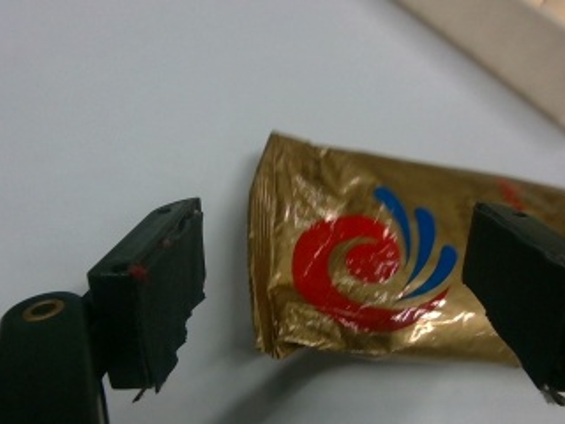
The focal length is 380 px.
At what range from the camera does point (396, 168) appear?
15.8 centimetres

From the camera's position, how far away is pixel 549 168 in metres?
0.216

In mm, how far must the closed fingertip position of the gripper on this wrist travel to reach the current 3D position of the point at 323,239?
17

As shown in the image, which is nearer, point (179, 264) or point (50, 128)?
point (179, 264)

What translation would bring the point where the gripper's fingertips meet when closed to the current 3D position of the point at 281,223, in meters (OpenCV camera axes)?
(-0.015, -0.004, 0.020)

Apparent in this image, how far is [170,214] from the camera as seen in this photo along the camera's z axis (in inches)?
3.45

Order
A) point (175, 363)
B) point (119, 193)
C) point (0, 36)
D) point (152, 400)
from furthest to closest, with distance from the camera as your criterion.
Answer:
point (0, 36) → point (119, 193) → point (152, 400) → point (175, 363)

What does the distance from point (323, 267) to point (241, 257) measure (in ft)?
0.124

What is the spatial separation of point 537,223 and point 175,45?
0.653 ft

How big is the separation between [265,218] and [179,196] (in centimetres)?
4.5

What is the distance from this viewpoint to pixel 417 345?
119 mm

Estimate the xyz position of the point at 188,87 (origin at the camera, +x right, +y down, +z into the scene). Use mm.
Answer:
(-48, -63, 197)

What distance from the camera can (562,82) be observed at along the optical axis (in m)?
0.224

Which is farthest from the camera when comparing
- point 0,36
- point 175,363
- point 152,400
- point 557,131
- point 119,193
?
point 557,131

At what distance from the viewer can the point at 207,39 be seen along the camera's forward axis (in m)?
0.223

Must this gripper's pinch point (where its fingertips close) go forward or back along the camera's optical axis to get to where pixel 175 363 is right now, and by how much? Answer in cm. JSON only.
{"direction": "back", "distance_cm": 3.5}

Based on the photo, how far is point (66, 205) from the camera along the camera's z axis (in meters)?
0.147

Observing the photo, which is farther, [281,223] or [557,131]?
[557,131]

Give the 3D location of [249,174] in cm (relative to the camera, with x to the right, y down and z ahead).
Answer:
(-1.4, -1.7, 17.2)

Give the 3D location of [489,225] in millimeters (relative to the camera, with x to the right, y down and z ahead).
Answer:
(49, 3, 88)

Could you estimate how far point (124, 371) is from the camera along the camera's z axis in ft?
0.219

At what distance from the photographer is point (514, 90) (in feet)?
0.844

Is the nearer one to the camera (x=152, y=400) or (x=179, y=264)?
(x=179, y=264)

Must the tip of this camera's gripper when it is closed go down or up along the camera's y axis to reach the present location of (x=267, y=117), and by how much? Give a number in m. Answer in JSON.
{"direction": "up", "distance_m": 0.055}

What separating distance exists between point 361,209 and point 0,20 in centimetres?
20.4

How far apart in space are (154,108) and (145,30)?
0.063 metres
